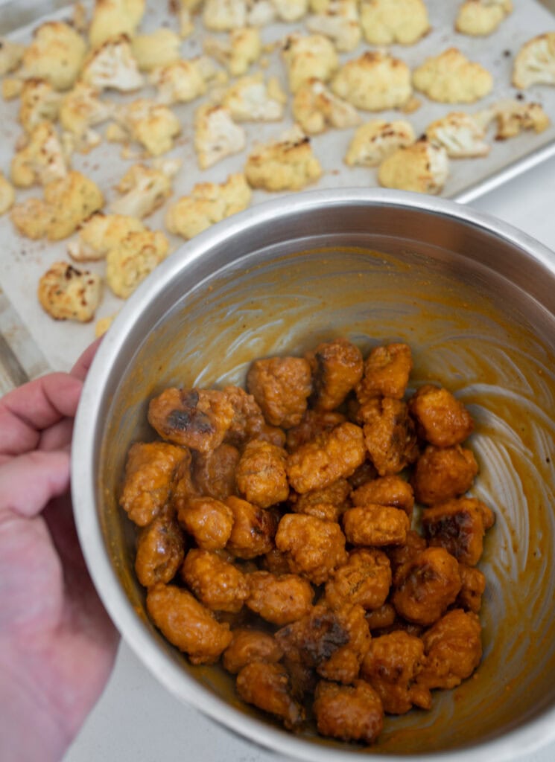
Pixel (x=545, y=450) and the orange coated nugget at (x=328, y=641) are 13.0 cm apart.
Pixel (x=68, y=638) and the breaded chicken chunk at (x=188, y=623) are 5.3 cm apart.
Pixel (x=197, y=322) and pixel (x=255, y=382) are 4.3 cm apart.
